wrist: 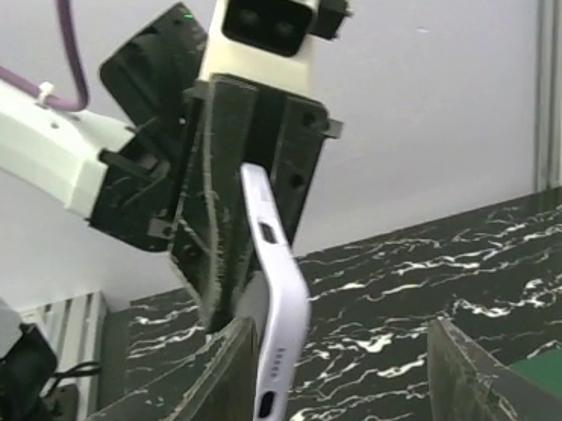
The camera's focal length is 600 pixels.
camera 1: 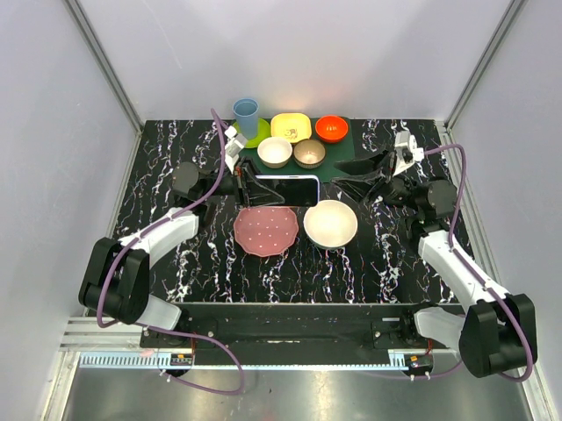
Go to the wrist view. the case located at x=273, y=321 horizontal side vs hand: left
